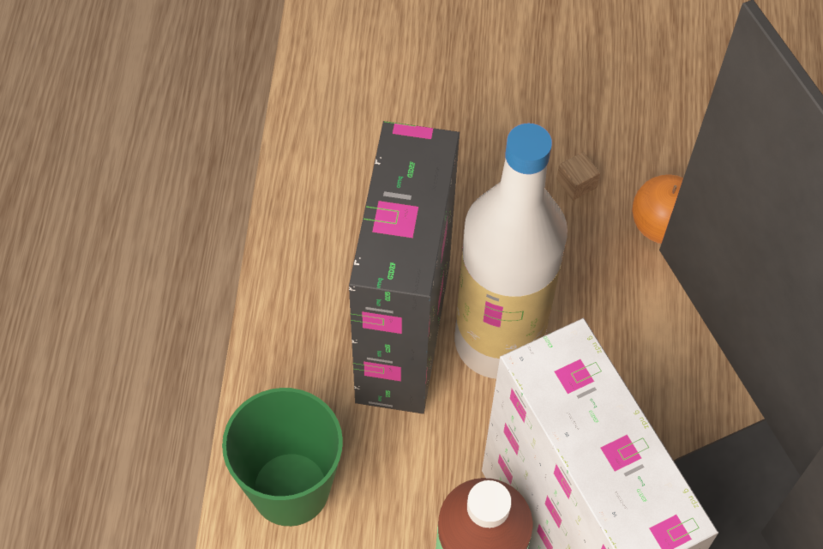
Question: What depth would a depth sensor at the camera report for the box at 402,265?
Answer: 101.8 cm

Question: What's the z-distance of the cup at 284,453 from the camera?
Answer: 116.8 cm

Question: what is distance of the bottle at 510,256 to the camera
Answer: 103.6 cm

Question: Taking depth into account, what's the distance between the box at 402,265 and the cup at 284,453?
Answer: 23.4 cm

